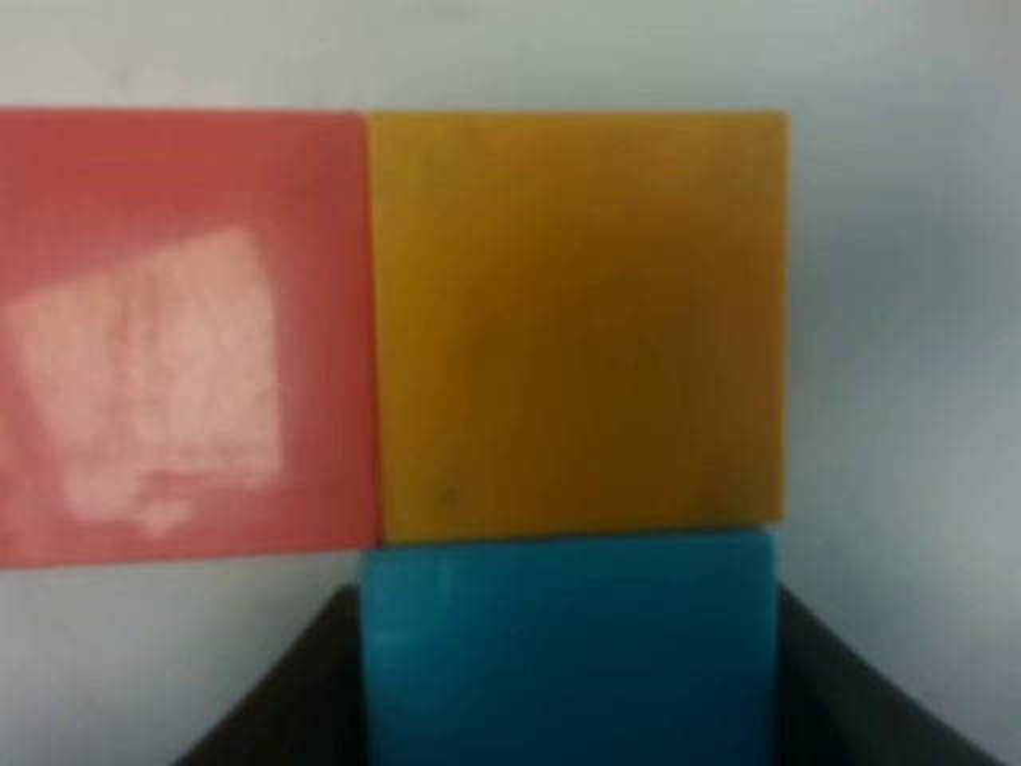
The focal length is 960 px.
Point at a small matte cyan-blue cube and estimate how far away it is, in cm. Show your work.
Location: (567, 647)
Endpoints: (361, 647), (776, 647)
Span in pixels = 776 - 361 = 415 px
Actual span ≈ 4.4 cm
Distance from the camera = focal length · actual span / span in pixels = 960 · 4.4 / 415 = 10.2 cm
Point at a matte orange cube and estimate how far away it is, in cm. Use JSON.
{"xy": [578, 327], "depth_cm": 9.8}
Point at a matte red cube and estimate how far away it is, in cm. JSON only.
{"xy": [184, 335], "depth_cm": 9.6}
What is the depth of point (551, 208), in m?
0.097
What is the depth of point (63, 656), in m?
0.127
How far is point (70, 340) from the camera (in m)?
0.095
